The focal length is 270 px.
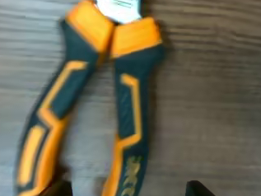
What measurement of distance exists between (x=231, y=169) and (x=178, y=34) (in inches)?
2.77

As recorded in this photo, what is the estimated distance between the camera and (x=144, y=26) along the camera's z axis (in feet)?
0.34

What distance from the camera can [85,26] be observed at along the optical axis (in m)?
0.10

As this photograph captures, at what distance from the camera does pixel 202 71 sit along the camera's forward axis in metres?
0.12

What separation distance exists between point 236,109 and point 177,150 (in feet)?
0.11

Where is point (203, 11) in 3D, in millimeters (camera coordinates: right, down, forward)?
(31, -37, 113)

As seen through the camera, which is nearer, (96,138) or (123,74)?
(123,74)

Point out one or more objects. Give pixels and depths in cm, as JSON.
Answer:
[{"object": "pliers", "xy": [129, 118], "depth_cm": 10.7}]

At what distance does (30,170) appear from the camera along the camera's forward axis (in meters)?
0.12

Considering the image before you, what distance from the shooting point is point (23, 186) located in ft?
0.39

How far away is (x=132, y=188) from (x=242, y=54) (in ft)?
0.25

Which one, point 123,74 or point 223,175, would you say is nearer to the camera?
point 123,74

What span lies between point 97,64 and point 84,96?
2.4 cm

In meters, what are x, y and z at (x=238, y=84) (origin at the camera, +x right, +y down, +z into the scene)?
(0.048, -0.006, 0.120)

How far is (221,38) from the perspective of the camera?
0.12 m

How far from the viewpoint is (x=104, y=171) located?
136 millimetres

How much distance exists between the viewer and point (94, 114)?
0.13 metres
